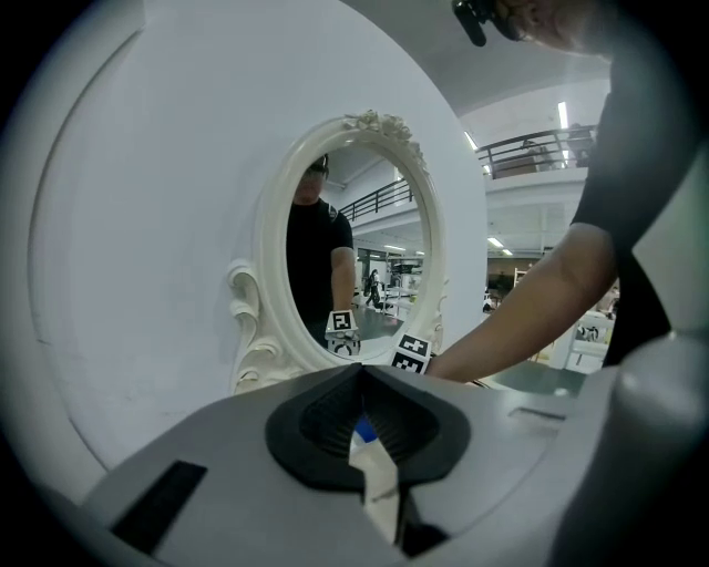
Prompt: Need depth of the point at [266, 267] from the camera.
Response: 24.0 centimetres

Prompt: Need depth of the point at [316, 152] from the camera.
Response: 26.0 centimetres

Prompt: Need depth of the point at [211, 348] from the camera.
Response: 23.2 centimetres

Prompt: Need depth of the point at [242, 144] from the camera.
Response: 21.6 centimetres

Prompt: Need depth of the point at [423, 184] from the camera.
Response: 45.9 centimetres

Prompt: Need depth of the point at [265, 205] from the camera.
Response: 23.4 centimetres

